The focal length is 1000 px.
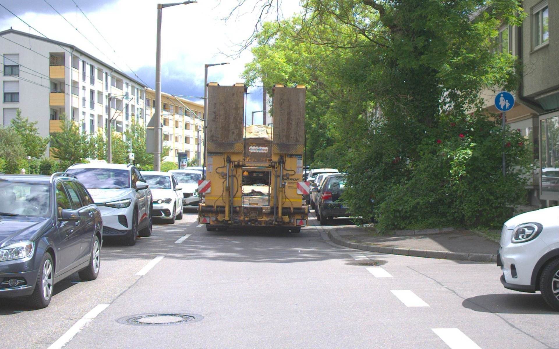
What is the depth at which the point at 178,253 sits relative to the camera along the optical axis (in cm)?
1864

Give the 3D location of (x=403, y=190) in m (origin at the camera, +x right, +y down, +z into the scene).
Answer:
(2.79, 0.43, 22.13)

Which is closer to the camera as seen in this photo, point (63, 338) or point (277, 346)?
point (277, 346)

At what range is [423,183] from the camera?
851 inches

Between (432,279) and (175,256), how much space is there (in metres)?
5.69

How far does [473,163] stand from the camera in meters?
20.0

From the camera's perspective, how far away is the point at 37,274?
33.9ft

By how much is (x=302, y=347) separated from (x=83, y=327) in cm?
242

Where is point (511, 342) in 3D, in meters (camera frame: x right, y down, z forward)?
(2.07, 1.51, 8.81)

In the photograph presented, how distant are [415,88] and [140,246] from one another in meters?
7.58

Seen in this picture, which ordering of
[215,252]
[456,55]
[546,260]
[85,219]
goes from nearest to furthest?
[546,260], [85,219], [215,252], [456,55]

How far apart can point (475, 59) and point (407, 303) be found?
10.1 meters

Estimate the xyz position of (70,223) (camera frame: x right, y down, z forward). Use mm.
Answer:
(-2414, 607, 11652)

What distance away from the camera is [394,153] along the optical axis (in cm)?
2243

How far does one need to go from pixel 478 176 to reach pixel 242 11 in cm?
889

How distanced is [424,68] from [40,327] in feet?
43.1

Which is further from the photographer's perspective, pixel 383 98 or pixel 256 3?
pixel 256 3

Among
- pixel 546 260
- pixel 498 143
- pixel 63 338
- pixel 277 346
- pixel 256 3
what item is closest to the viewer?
pixel 277 346

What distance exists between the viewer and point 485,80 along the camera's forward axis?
20.1 m

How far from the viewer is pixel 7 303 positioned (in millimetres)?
10195

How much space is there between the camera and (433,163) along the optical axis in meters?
21.5

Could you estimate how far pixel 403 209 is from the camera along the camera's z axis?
21.4m

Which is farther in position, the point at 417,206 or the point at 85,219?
the point at 417,206
